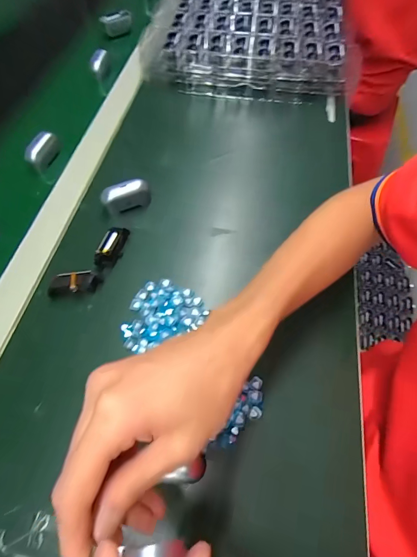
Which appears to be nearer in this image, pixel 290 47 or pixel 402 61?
pixel 290 47

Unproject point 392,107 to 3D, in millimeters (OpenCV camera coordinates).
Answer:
(498, -462, 875)

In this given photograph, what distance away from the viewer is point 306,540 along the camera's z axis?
0.876ft

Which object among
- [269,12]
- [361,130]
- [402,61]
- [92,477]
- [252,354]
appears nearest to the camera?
[92,477]

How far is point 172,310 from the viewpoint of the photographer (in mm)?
336

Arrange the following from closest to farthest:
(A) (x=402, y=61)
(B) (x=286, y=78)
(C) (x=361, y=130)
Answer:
(B) (x=286, y=78) < (A) (x=402, y=61) < (C) (x=361, y=130)

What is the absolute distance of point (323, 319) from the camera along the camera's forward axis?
1.275 feet

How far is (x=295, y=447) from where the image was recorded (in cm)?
33.5

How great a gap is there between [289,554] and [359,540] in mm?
60

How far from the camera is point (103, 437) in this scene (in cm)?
15.1

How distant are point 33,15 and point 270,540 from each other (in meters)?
1.514

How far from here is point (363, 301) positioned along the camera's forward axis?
979mm

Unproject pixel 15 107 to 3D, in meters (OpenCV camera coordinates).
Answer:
(-0.737, -0.652, 1.234)

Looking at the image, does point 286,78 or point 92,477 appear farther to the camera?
point 286,78

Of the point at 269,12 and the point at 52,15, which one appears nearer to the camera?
the point at 269,12

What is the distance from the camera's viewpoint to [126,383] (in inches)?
6.38

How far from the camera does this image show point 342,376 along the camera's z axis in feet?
1.200

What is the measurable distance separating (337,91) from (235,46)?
0.591 ft

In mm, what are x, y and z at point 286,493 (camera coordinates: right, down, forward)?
(73, 200, 302)

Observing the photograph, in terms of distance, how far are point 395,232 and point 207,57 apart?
42.6 cm

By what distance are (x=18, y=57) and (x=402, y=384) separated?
1.510 meters

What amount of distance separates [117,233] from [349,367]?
1.004 feet

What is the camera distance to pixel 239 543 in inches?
10.41
